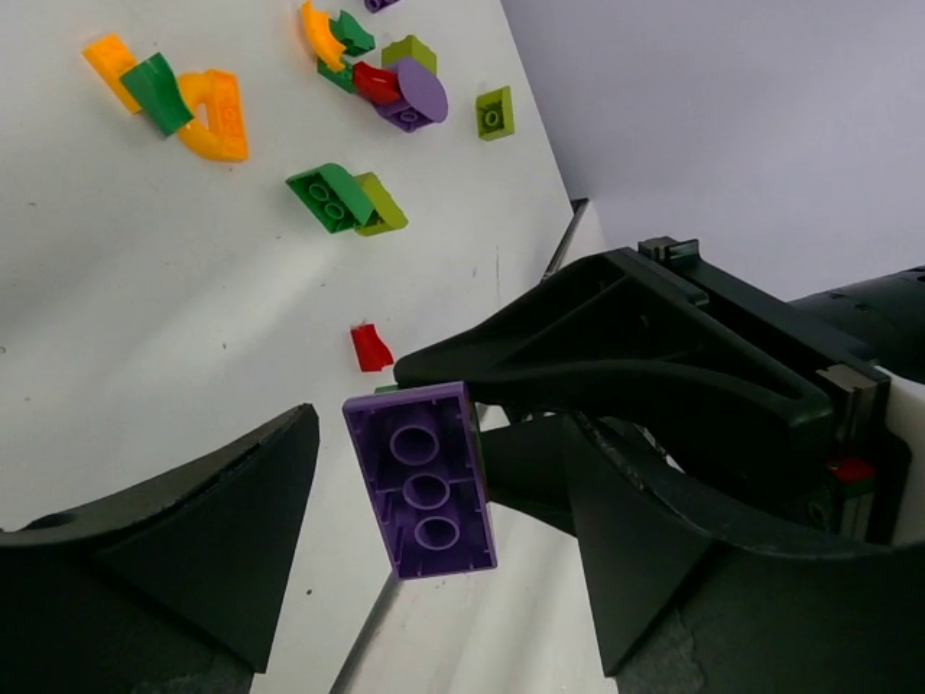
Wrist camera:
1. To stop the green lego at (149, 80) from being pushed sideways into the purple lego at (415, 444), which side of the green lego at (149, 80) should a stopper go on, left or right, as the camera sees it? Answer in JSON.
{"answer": "right"}
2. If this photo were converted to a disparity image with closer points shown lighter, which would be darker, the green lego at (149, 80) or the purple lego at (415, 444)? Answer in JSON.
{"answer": "the green lego"}
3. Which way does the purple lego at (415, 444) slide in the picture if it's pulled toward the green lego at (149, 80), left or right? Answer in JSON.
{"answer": "left"}
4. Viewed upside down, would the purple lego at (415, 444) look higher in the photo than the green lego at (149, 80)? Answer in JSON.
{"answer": "yes"}
